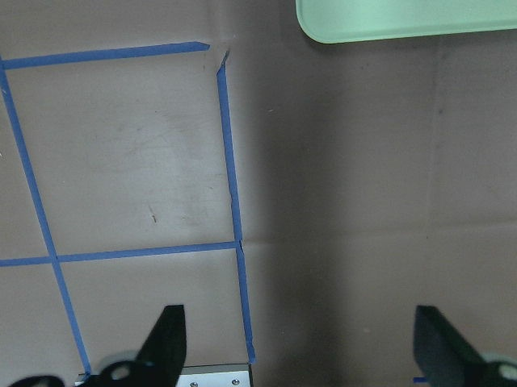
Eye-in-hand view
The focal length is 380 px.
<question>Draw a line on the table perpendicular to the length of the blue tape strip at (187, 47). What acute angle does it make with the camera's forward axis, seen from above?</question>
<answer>5 deg</answer>
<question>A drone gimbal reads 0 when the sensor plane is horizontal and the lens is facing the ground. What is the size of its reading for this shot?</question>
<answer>20 deg</answer>
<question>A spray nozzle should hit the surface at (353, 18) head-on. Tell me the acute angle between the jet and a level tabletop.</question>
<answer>90 deg</answer>
